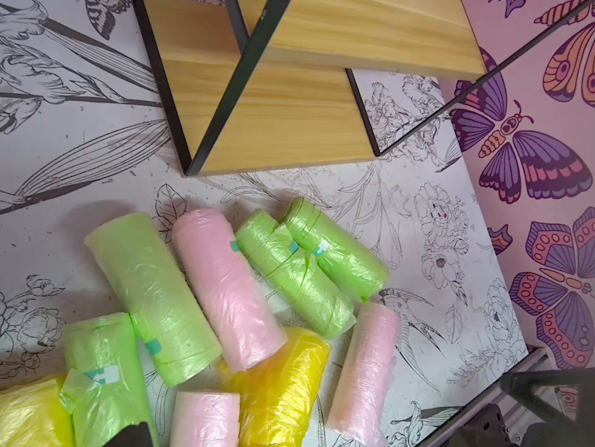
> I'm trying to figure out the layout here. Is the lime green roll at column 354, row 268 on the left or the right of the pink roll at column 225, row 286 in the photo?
right
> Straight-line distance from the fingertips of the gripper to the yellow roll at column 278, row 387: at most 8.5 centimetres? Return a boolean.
False
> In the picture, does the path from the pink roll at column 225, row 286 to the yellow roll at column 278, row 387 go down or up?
down
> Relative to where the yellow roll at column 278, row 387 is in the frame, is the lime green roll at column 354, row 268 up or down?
up
